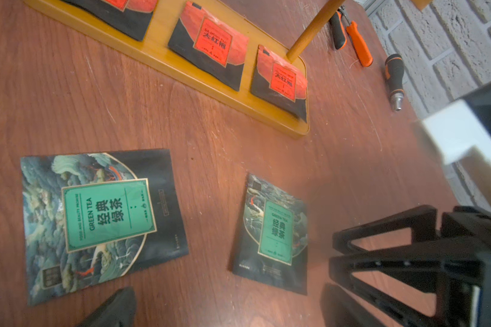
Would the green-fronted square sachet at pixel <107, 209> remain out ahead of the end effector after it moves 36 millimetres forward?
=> yes
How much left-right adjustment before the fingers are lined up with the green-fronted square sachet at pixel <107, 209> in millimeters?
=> 82 millimetres left
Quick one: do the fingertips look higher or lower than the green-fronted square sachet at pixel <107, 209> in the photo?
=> lower
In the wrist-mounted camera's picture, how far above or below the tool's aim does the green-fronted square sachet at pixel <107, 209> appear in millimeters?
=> 11 millimetres up
